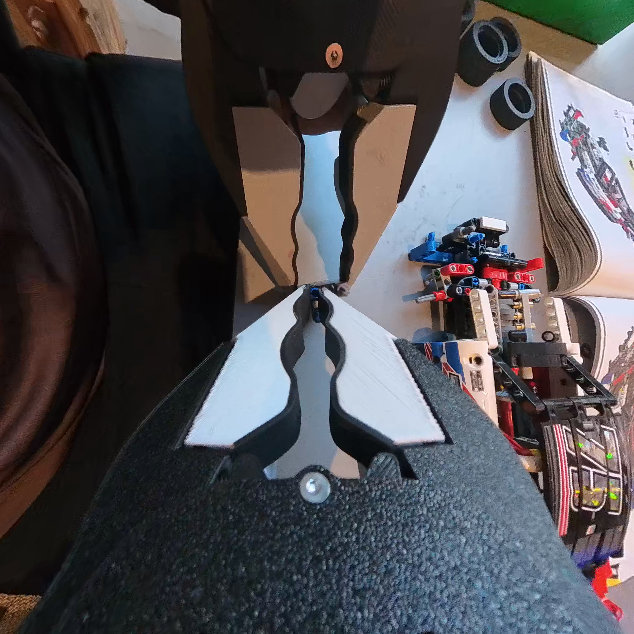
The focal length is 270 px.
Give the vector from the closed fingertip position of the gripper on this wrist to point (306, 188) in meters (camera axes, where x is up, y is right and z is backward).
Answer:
(0.077, -0.007, -0.037)

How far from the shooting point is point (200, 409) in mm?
71

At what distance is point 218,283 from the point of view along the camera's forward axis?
0.850 feet

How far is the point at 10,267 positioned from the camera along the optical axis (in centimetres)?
13.6

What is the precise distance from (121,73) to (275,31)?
25.6cm

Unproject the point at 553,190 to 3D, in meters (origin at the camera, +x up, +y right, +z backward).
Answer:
(0.122, 0.227, -0.255)

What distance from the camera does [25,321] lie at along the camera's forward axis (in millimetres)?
144

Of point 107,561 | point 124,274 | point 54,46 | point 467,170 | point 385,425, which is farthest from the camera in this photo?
point 54,46

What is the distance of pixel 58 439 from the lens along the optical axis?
0.192 m

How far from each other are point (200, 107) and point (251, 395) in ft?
0.322

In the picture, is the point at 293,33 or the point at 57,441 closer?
the point at 293,33

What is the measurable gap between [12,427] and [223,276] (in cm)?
17.0

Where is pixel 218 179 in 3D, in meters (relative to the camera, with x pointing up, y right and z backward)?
(0.130, -0.094, -0.252)

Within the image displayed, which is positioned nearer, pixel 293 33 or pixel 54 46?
pixel 293 33

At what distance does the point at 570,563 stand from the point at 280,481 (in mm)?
52

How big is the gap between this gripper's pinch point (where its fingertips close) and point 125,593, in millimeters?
129

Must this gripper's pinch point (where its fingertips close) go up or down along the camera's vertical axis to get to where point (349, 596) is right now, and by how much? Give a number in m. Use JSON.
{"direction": "down", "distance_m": 0.055}

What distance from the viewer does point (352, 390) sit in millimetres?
77

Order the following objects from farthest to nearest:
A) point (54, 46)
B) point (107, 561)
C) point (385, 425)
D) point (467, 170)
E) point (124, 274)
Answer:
point (54, 46), point (467, 170), point (124, 274), point (385, 425), point (107, 561)

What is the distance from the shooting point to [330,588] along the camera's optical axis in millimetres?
40

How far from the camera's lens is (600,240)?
0.754 ft

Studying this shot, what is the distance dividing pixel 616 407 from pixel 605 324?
0.306 ft

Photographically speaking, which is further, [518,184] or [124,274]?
[518,184]

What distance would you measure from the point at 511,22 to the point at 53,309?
496mm

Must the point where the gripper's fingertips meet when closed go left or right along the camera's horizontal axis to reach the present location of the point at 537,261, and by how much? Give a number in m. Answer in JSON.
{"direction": "right", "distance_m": 0.187}

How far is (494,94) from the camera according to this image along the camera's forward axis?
0.838 feet

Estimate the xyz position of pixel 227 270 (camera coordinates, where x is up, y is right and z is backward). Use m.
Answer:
(0.046, -0.088, -0.262)
